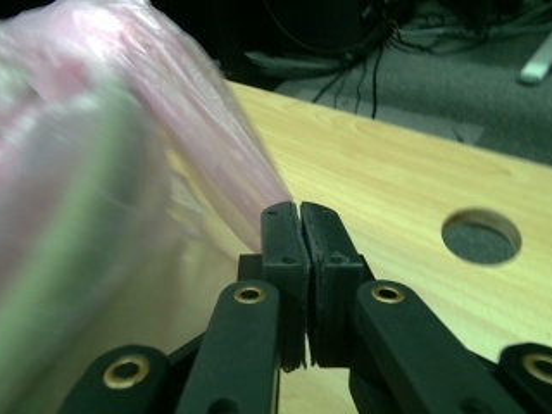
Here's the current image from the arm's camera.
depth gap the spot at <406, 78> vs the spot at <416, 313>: 57.2 in.
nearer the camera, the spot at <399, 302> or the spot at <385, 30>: The spot at <399, 302>.
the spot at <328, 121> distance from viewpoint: 15.1 in.
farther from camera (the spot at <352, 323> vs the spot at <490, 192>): The spot at <490, 192>.
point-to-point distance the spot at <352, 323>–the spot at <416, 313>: 0.6 in.
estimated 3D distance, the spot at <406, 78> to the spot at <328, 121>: 51.2 in.
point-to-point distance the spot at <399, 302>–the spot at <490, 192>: 10.4 in.
